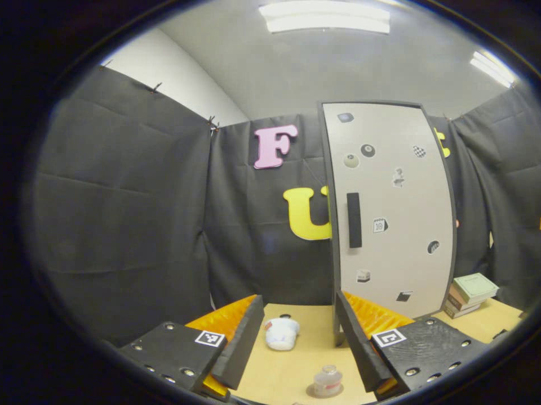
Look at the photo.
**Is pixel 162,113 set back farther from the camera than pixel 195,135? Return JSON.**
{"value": false}

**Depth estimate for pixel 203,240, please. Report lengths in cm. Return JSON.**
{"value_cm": 107}

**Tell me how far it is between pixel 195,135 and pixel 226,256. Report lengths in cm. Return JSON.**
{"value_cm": 96}

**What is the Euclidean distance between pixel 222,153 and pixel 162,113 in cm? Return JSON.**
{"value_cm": 56}

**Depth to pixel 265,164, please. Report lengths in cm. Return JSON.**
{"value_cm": 110}

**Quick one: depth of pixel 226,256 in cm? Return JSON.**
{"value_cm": 102}

